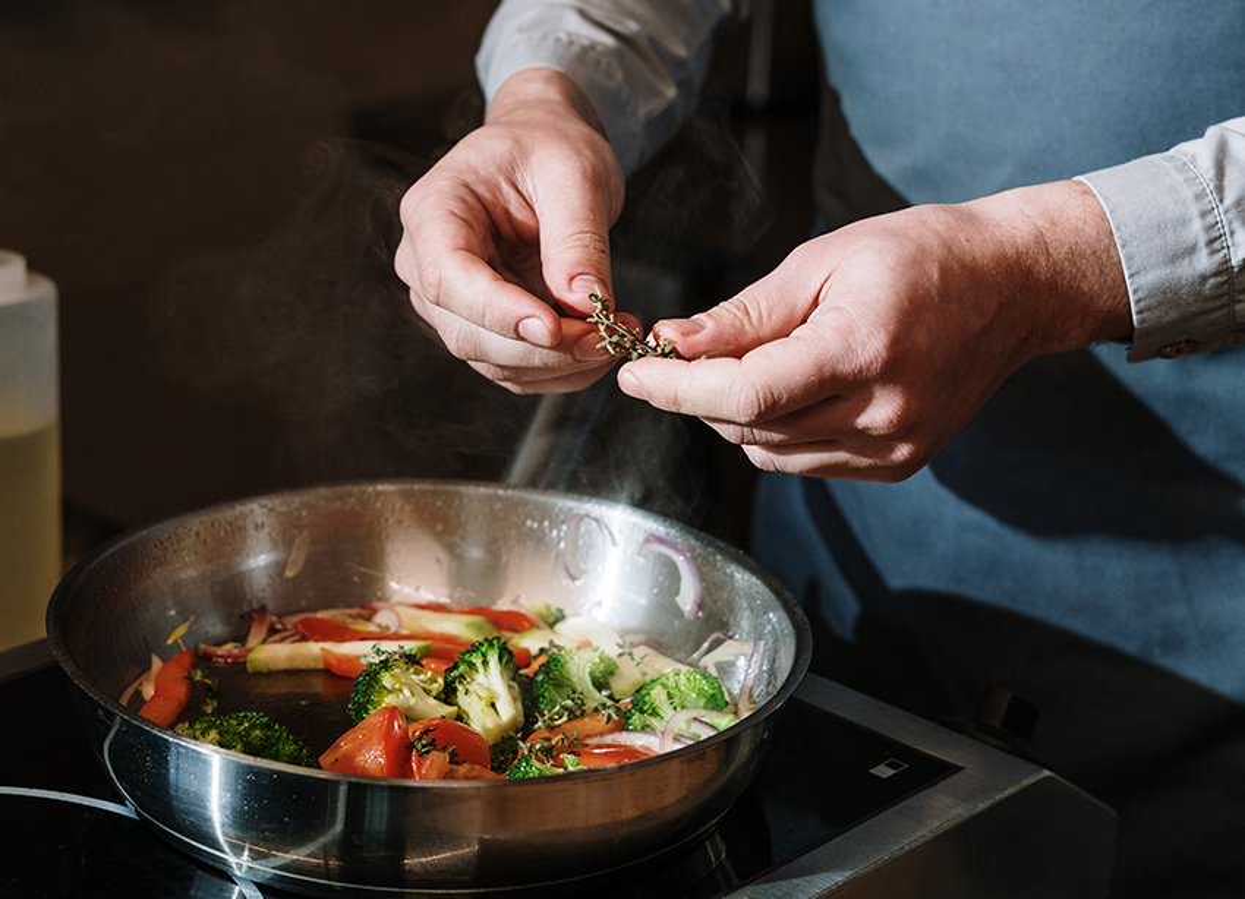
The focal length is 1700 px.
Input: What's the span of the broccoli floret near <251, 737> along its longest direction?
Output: 48 mm
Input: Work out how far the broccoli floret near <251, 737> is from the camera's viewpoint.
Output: 567 mm
